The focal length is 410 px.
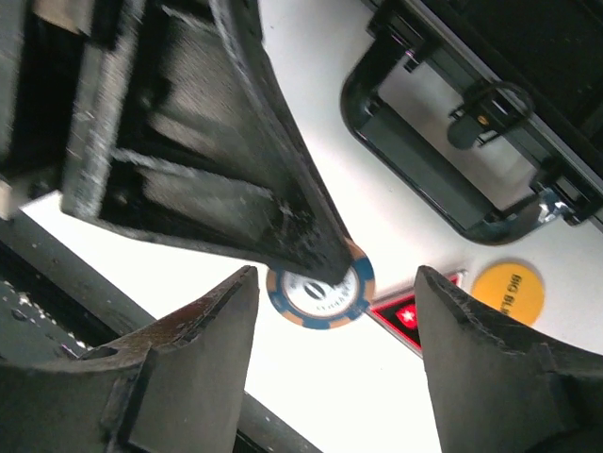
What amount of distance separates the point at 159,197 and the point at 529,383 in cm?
11.1

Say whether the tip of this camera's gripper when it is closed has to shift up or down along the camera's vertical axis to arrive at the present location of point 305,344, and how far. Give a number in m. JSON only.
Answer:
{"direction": "down", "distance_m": 0.060}

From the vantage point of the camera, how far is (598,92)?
0.219m

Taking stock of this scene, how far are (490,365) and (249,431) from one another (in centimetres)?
23.8

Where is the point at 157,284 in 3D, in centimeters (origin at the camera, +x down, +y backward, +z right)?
(3.7, -26.6, -9.0)

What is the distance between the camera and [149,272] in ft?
0.871

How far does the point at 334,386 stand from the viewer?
0.266 meters

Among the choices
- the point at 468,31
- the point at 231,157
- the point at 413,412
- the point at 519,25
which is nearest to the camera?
the point at 231,157

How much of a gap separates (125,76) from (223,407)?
86mm

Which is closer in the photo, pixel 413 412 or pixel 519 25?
pixel 519 25

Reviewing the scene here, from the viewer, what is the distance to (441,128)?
0.794 feet

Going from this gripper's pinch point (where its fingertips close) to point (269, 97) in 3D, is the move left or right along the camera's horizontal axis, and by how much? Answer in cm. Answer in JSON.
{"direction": "left", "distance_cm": 2.2}

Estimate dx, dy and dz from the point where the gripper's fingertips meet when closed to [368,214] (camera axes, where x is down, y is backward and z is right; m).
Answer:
(-0.024, -0.103, 0.029)

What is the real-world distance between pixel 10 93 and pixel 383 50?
16.6 cm

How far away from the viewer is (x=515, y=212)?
0.217m

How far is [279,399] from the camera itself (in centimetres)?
27.0

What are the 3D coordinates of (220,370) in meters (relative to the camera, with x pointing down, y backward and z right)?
(0.035, -0.102, -0.020)

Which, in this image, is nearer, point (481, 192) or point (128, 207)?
point (128, 207)

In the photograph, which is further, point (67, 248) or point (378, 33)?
point (67, 248)

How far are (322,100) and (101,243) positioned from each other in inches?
6.44

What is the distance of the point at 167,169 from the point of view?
118 mm

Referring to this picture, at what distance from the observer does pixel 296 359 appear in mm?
266

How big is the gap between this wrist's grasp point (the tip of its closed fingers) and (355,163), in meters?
0.116

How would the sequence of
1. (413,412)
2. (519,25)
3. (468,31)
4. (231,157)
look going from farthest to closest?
1. (413,412)
2. (519,25)
3. (468,31)
4. (231,157)

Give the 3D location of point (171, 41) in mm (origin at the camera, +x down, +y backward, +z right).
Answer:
(-49, -111, -34)

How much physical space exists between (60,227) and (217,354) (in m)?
0.213

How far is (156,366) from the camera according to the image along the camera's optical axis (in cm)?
6.8
